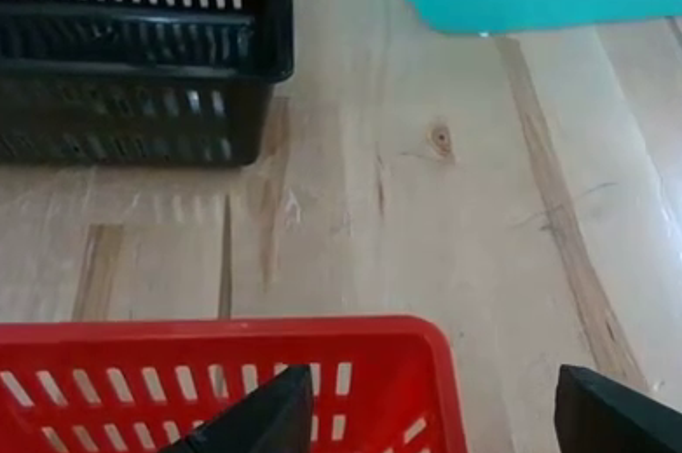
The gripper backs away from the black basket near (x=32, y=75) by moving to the right.
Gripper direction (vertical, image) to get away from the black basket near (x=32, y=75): down.
